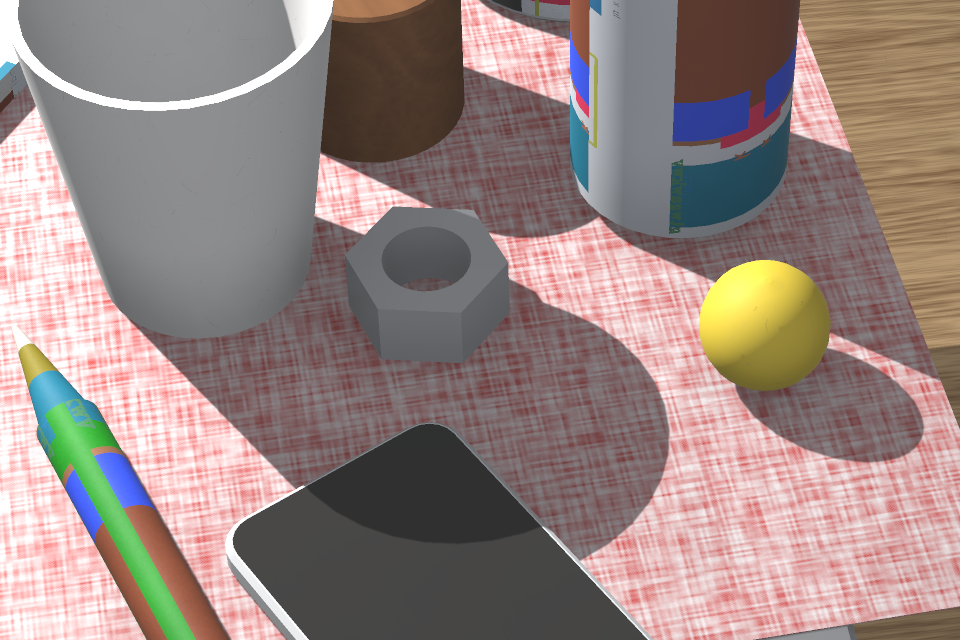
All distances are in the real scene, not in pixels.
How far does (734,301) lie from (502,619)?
0.106m

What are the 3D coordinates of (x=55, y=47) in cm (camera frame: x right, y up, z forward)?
(-11.2, 7.2, 74.2)

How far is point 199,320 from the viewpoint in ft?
2.495

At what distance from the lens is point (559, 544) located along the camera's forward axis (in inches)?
27.81

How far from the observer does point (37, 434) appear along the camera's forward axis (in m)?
0.732

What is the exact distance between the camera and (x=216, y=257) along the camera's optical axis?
739 mm

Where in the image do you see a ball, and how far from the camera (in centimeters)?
[764, 325], 72.5 centimeters

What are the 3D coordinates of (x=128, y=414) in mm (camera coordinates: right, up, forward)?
(-94, -25, 749)

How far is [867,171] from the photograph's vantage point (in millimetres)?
1830

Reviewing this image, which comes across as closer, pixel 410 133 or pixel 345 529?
pixel 345 529

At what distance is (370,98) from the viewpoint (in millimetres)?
792

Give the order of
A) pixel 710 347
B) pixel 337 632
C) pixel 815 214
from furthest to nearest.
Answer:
pixel 815 214, pixel 710 347, pixel 337 632

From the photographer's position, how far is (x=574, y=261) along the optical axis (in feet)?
2.572

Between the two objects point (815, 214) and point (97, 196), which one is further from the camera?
point (815, 214)

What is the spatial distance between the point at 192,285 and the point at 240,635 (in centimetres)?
10.1

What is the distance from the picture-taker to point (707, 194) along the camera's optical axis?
76.9 centimetres

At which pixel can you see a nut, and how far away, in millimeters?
(421,256), 774 millimeters

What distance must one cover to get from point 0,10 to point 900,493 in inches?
12.56

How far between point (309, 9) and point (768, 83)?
0.124 m
